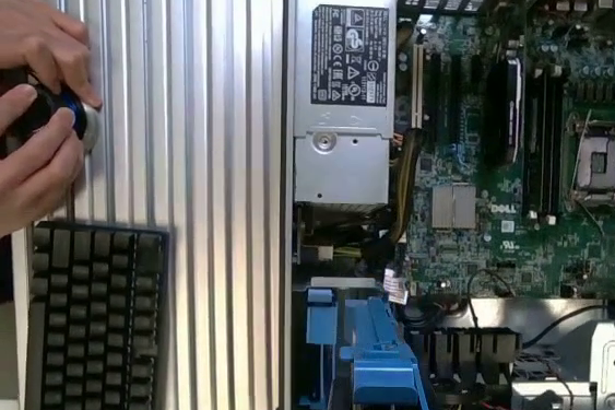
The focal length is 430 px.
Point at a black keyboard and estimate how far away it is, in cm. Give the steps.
Position in the image: (95, 309)
Edge pixels: (27, 367), (155, 374)
Apparent size = √((155 − 27)² + (374 − 367)²) = 128 px
Real size ≈ 12.2 cm
Depth = focal length × real size ÷ apparent size = 430 × 12.2 ÷ 128 = 41.0 cm
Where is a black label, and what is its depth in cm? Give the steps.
Position in the image: (351, 53)
Edge pixels: (311, 54), (388, 57)
Apparent size = √((388 − 311)² + (57 − 54)²) = 77 px
Real size ≈ 5.0 cm
Depth = focal length × real size ÷ apparent size = 430 × 5.0 ÷ 77 = 27.9 cm
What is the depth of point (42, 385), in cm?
41.9
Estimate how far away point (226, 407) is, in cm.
46.8
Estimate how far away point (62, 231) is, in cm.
40.8
